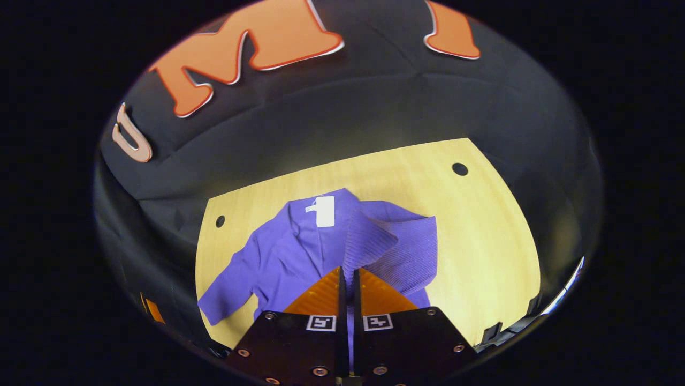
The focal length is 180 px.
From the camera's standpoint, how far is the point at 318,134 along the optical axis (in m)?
0.395

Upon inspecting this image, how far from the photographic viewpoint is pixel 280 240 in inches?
15.98

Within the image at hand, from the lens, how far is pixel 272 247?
1.303 feet

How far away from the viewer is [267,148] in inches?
15.73

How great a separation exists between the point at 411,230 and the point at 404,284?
0.129 m

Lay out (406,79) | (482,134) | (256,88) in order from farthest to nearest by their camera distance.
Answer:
(482,134)
(406,79)
(256,88)

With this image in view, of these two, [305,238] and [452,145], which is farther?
[452,145]

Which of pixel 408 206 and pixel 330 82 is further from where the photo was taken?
pixel 408 206

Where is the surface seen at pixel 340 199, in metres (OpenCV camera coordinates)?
(-0.009, 0.003, 0.454)

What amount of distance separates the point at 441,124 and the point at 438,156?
0.427 feet

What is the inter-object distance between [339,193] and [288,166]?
19.4 cm

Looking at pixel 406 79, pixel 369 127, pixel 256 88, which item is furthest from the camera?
pixel 369 127

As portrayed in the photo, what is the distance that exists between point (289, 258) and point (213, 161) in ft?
1.219

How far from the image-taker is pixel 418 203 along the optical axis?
1.356 feet

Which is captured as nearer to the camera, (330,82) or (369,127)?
(330,82)

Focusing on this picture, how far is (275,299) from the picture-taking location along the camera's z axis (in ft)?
1.011

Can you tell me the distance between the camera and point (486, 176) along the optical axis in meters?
0.410

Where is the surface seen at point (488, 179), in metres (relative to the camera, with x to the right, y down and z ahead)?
(0.461, -0.067, 0.401)

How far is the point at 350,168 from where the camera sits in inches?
20.72

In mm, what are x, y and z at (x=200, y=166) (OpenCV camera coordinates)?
(-432, -107, 378)

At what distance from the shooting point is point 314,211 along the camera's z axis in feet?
1.476

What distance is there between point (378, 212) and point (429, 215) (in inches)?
5.24

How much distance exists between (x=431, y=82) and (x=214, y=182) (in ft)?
2.328
